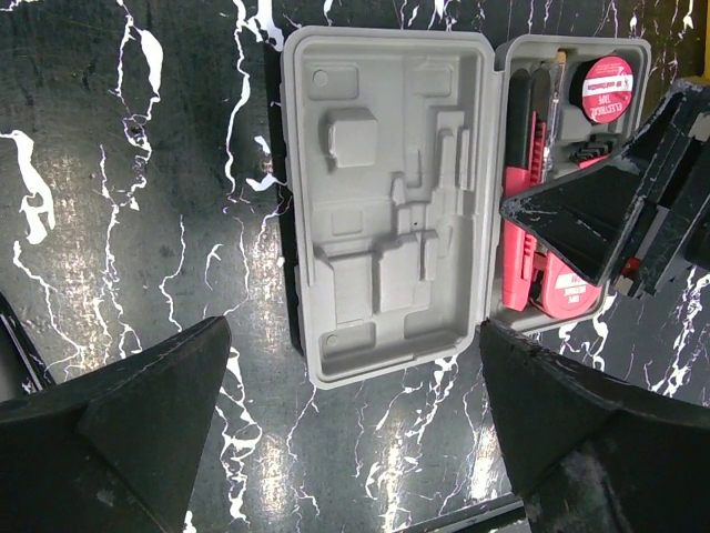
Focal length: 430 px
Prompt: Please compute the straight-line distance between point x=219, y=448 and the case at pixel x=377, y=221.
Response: 0.182 m.

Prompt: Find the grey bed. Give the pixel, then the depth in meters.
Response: Can't see any grey bed.

